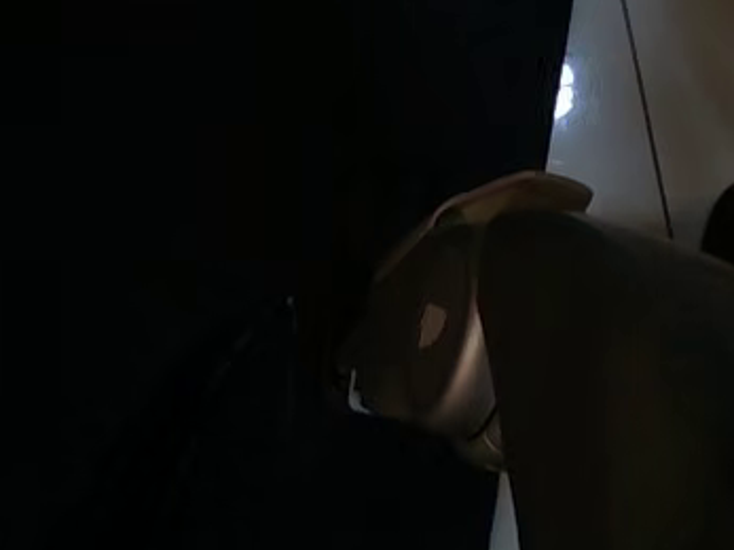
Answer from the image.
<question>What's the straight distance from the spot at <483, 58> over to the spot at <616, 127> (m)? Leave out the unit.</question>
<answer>0.112</answer>
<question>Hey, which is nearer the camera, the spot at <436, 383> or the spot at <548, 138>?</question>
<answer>spot at <436, 383></answer>
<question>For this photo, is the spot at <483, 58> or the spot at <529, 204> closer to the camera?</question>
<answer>spot at <529, 204></answer>
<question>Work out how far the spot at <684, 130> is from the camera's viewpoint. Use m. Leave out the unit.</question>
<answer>0.602</answer>
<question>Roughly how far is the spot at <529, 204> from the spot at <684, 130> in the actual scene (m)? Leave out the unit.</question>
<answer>0.368</answer>
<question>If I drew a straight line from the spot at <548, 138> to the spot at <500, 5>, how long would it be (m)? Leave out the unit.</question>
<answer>0.100</answer>
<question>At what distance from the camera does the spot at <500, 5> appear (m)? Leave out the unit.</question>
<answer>0.576</answer>
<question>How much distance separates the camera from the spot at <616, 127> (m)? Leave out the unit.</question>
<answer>0.602</answer>
